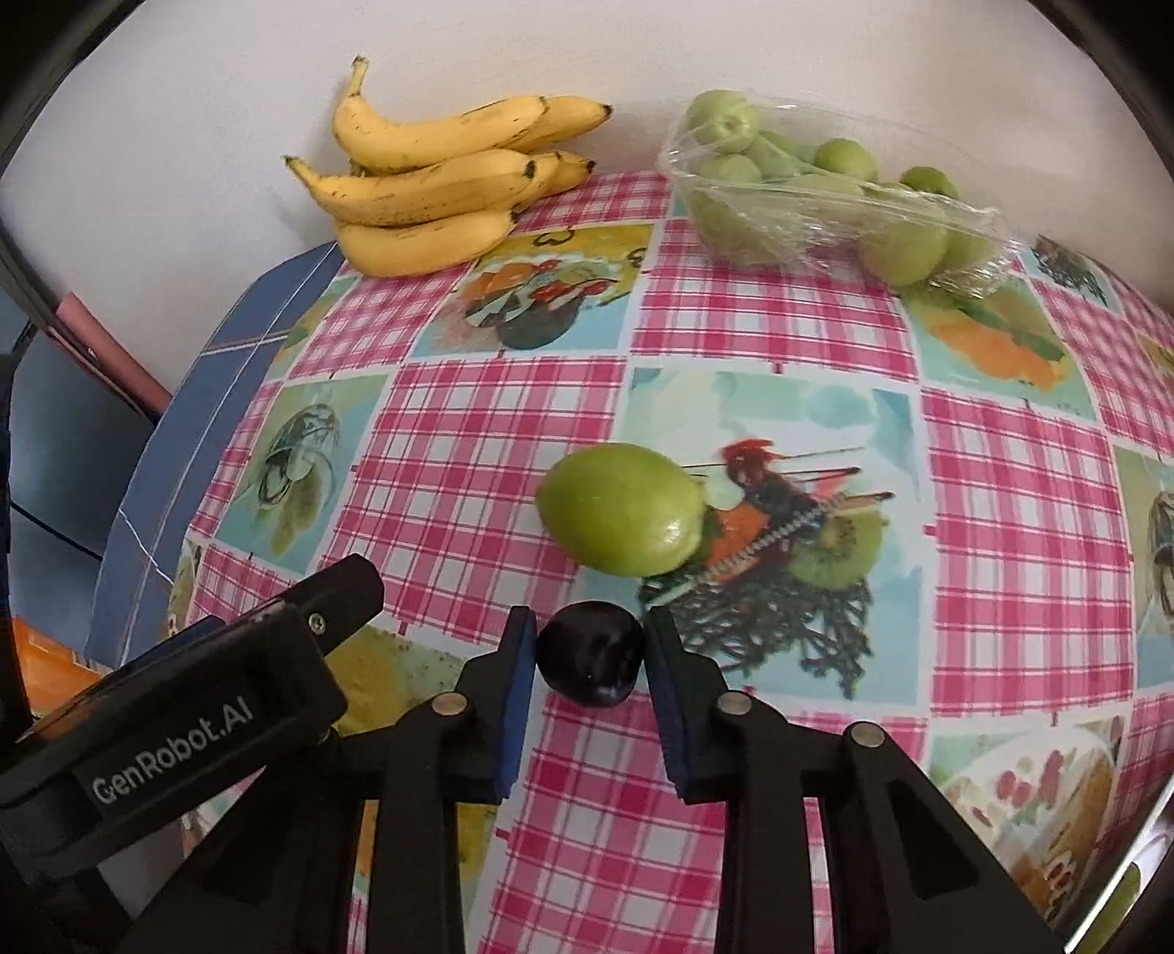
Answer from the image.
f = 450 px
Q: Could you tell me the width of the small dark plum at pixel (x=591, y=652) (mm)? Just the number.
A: 28
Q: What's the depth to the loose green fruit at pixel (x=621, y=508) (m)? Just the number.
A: 0.120
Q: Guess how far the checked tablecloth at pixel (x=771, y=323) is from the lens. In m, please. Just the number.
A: 0.169
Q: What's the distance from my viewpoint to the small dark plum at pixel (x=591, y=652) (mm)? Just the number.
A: 109
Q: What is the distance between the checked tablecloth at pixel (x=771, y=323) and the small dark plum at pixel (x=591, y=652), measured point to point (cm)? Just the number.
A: 15.0
